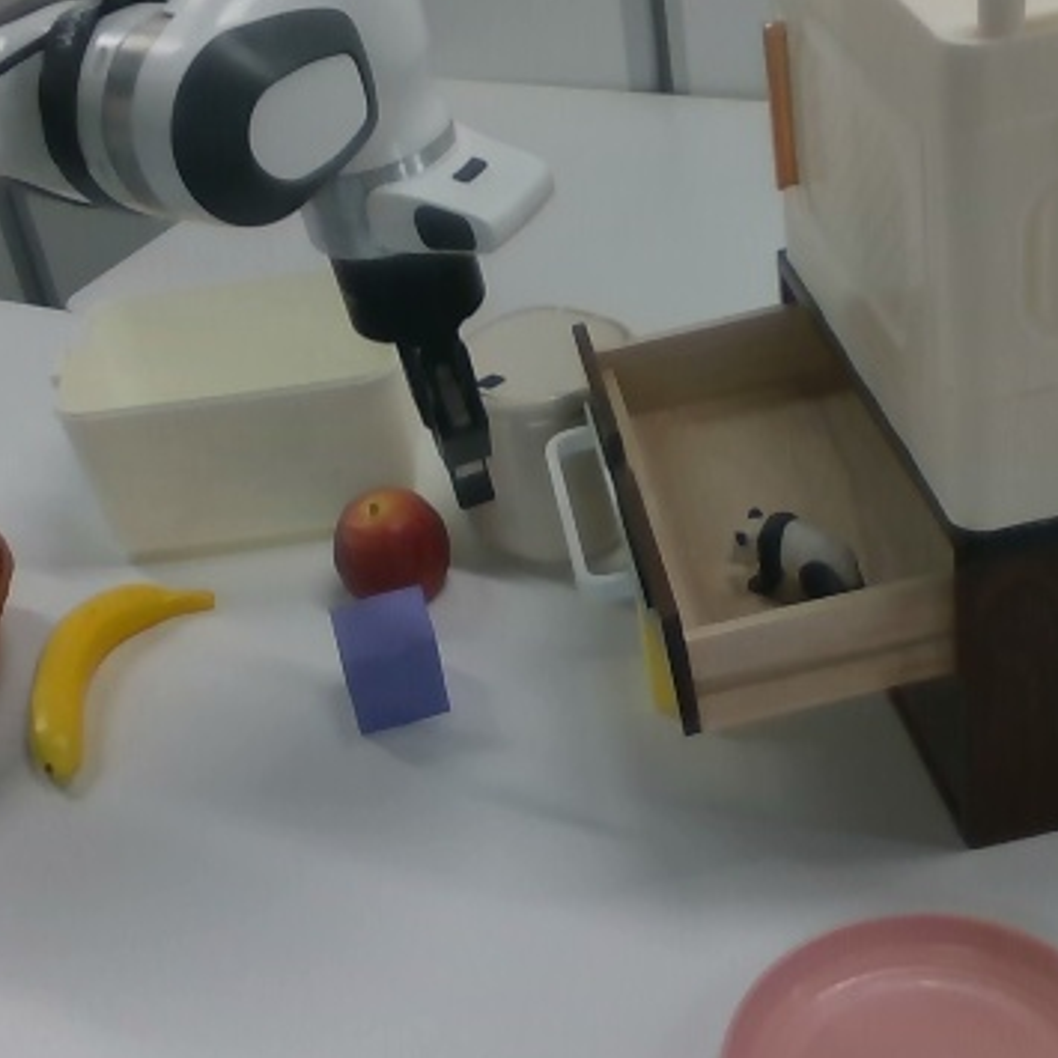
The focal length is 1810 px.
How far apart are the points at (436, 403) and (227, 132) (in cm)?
23.2
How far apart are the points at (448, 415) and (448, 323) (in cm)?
4.8
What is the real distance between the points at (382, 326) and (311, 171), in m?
0.14
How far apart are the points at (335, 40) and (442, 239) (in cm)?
11.6
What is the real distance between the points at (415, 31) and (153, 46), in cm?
13.3
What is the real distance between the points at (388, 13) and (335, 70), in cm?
5.4
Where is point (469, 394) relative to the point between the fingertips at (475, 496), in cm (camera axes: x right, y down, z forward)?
0.0, -5.5, -5.0
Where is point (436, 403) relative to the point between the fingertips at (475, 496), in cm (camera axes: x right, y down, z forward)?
-1.6, -4.9, -7.1
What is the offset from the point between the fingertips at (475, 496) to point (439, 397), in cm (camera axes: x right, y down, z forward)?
-1.4, -5.2, -7.9
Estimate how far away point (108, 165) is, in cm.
80.8
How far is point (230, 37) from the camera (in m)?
0.78
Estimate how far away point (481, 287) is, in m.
0.95
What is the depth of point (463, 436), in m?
0.95
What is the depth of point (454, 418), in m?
0.94
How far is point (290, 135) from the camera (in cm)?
79.5
